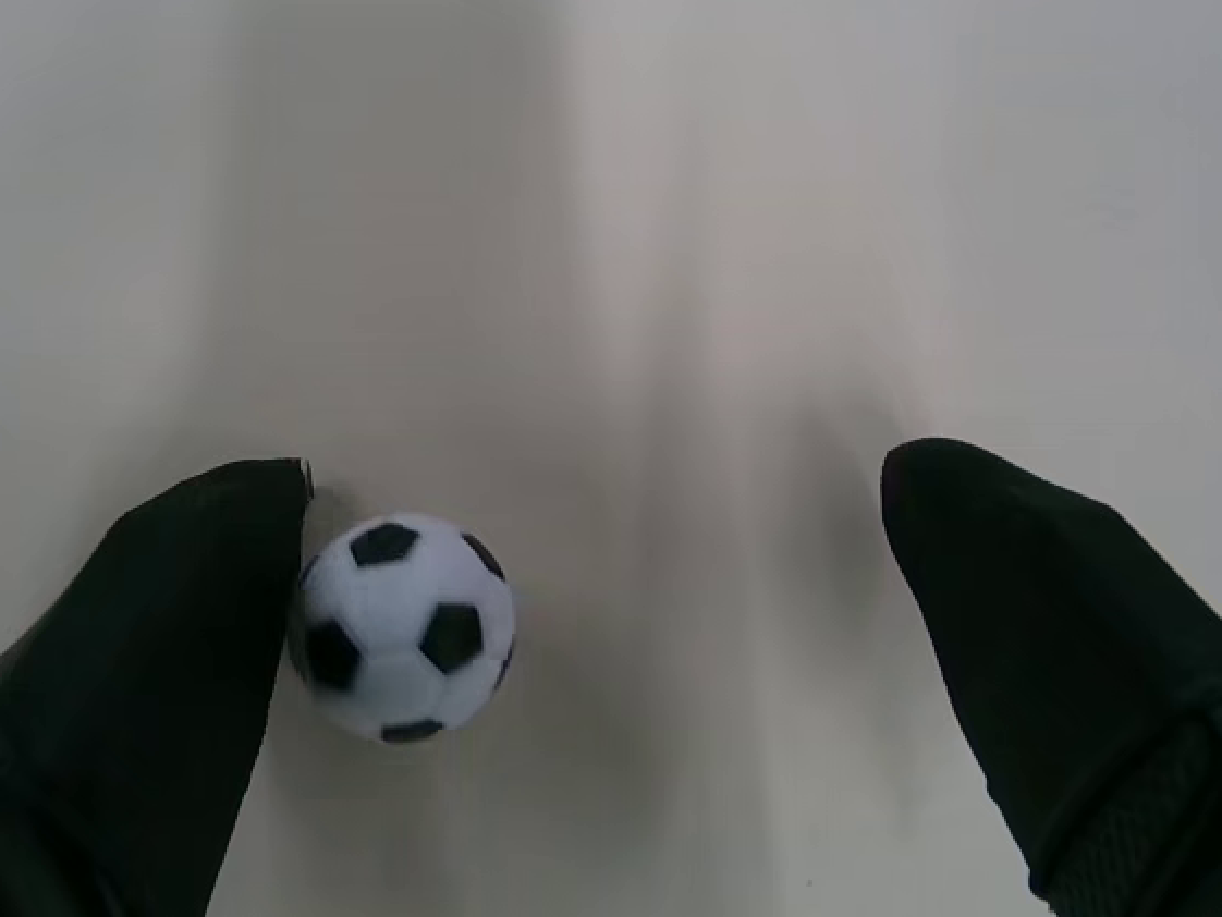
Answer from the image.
> What's the distance from my viewpoint to the soccer ball near column 406, row 628? Use a full sentence.
As far as I can tell, the soccer ball near column 406, row 628 is 8.4cm from the camera.
> Could you tell me the width of the soccer ball near column 406, row 628? Use a full sentence.
In reality, the soccer ball near column 406, row 628 is 2.3cm wide.
